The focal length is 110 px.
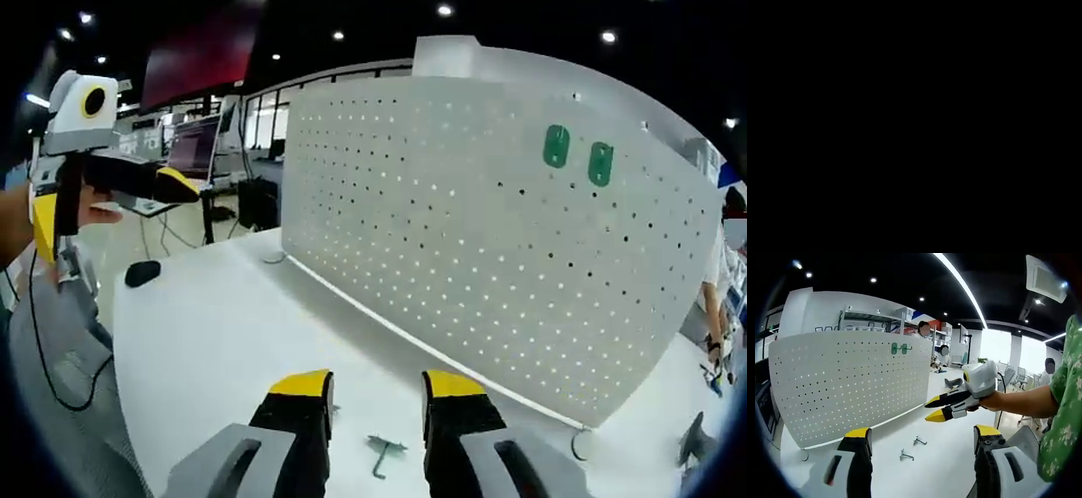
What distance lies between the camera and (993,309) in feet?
9.13

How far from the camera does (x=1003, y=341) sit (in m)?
4.18

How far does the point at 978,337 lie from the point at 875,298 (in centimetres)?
528.7

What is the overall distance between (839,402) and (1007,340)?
6393 millimetres

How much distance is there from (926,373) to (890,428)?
1.081 ft

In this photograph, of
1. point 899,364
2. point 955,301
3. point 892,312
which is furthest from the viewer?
point 955,301

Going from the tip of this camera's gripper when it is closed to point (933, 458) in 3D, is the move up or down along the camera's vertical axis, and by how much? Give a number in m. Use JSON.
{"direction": "down", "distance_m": 0.208}

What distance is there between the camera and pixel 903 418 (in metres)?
0.48

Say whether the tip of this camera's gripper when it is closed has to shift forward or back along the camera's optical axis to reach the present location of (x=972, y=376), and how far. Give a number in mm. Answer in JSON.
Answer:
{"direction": "forward", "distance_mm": 82}

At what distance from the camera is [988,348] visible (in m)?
4.82

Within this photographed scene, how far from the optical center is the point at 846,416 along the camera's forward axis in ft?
0.95

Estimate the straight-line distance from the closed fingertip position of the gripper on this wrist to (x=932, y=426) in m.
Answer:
0.36

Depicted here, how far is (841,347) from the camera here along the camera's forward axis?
0.24 m

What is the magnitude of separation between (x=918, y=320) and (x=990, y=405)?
4.12 m

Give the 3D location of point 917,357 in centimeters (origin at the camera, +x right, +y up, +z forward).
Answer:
(-1.5, 9.5, 49.9)

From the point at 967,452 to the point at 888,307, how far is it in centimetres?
350.7

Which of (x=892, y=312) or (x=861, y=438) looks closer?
(x=861, y=438)

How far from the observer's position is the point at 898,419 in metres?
0.47

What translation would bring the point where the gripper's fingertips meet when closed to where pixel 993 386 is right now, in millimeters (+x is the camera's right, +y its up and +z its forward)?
(165, 33, 77)

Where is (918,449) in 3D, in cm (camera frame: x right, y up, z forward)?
(-0.8, -24.4, 31.4)

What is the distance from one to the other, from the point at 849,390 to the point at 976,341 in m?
6.27

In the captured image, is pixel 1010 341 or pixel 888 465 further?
pixel 1010 341

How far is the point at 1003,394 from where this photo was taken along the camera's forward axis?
0.21 metres

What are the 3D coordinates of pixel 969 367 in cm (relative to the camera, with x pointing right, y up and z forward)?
(10.5, 2.2, 21.9)

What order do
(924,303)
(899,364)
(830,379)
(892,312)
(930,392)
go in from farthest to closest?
1. (924,303)
2. (892,312)
3. (930,392)
4. (899,364)
5. (830,379)

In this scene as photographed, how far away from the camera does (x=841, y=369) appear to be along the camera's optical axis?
25.4 cm
